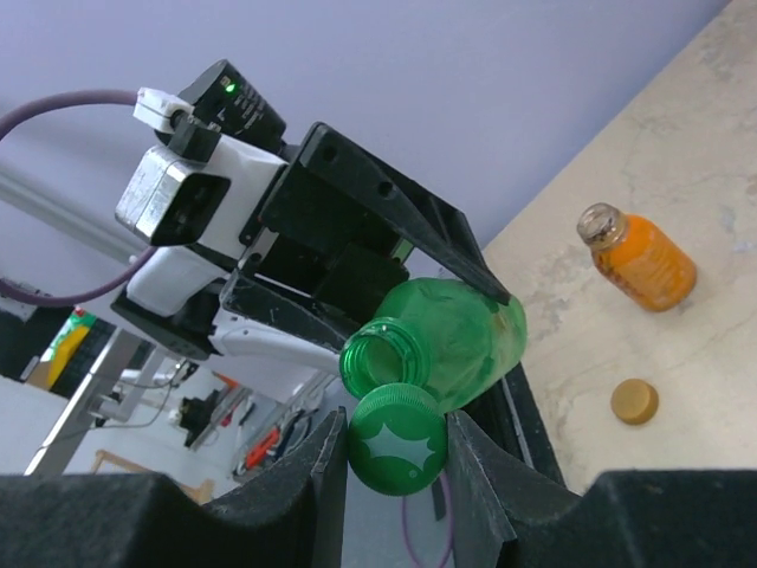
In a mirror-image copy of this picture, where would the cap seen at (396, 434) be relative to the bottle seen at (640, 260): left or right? right
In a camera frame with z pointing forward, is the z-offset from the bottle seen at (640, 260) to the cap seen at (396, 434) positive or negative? negative
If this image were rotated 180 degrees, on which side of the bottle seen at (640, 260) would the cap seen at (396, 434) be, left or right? right
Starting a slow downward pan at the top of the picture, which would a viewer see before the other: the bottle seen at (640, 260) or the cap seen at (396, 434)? the bottle
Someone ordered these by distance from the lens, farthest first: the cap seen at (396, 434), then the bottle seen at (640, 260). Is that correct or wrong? wrong
